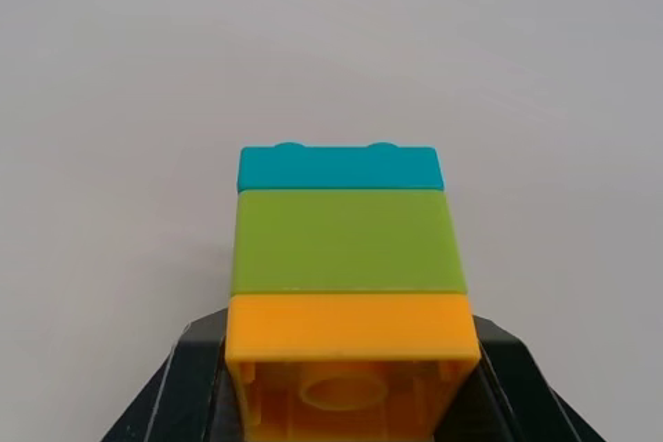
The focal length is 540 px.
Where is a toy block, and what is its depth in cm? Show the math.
Location: (289, 166)
Endpoints: (239, 167), (438, 165)
Apparent size = sqrt((438 - 239)^2 + (167 - 165)^2) = 199 px
True size: about 3.4 cm
Distance = focal length * true size / apparent size = 540 * 3.4 / 199 = 9.2 cm
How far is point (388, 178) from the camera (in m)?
0.089
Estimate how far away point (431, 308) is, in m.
0.074
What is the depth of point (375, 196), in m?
0.087
